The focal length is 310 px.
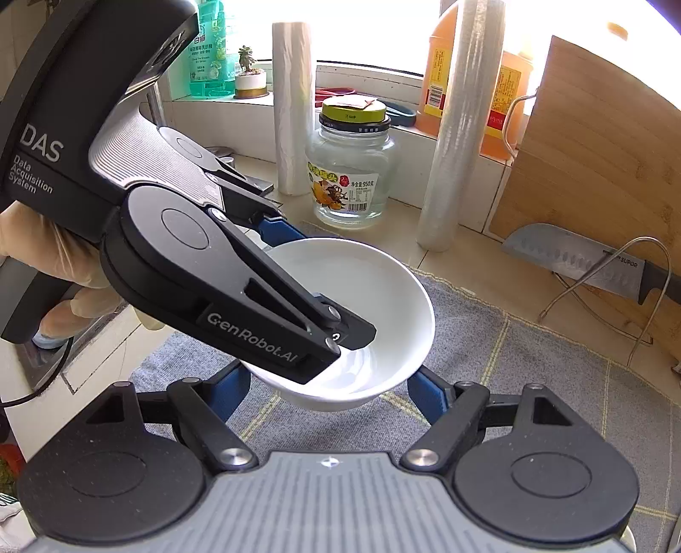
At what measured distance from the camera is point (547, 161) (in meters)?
0.246

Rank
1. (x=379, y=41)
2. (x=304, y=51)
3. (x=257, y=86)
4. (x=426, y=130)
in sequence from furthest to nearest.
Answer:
1. (x=257, y=86)
2. (x=379, y=41)
3. (x=426, y=130)
4. (x=304, y=51)

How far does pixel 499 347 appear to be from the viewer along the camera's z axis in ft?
0.889

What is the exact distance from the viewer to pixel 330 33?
1.435 feet

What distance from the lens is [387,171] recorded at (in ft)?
1.102

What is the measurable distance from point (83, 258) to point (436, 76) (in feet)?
1.301

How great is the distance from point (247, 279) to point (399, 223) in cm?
34.1

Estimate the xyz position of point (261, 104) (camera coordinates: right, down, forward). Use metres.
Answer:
(-0.113, -0.311, 0.454)

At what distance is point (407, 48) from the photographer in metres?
0.397

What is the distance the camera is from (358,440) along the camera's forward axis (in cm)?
21.4

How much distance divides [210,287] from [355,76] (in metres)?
0.529

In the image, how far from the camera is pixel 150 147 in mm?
102

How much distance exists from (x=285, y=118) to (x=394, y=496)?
41.0 cm

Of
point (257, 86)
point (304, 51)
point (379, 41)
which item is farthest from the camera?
point (257, 86)

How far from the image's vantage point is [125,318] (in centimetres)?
28.1

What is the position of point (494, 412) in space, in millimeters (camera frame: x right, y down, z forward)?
(53, 39, 86)

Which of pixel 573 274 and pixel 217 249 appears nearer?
pixel 217 249

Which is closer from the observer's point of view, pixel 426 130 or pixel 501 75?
pixel 501 75

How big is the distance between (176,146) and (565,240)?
338mm

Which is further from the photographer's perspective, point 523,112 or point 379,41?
point 379,41

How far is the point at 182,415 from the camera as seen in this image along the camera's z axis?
7.2cm

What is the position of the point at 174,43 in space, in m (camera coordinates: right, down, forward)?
(-0.054, -0.088, 0.076)

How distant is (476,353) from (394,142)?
9.87 inches
